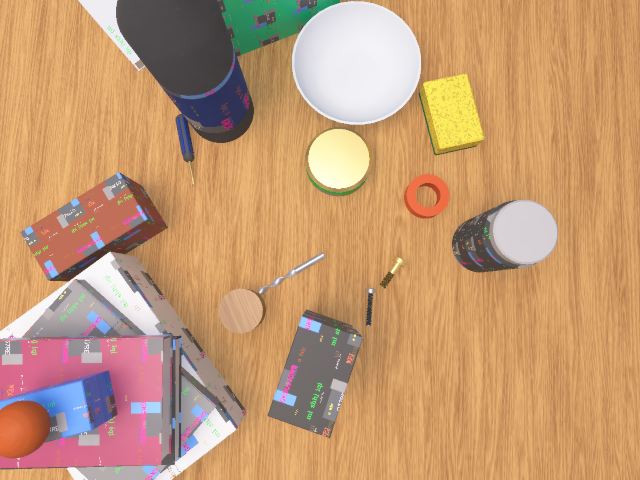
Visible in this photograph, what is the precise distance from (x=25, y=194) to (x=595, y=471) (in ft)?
2.670

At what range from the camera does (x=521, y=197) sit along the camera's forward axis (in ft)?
2.068

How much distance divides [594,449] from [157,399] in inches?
20.92

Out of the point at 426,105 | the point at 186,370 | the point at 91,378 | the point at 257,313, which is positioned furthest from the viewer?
the point at 426,105

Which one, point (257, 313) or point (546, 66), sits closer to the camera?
point (257, 313)

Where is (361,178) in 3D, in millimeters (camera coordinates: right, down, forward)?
(52, -77, 597)

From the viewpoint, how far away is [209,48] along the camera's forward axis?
0.422m

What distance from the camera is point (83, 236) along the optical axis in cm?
54.7

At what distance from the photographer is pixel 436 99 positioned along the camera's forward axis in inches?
24.04

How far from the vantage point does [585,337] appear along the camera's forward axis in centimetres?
61.1

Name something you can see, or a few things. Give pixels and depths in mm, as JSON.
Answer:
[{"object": "bowl", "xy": [356, 62], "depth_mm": 646}]

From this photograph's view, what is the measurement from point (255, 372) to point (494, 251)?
326 mm

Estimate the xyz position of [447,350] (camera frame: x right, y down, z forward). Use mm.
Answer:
(163, 142, 609)

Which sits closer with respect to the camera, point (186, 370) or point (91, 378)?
point (91, 378)

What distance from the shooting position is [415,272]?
0.619 meters

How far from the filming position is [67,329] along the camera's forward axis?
1.672 feet

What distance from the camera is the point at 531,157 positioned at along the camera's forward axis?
636 millimetres

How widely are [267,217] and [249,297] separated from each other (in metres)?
0.111
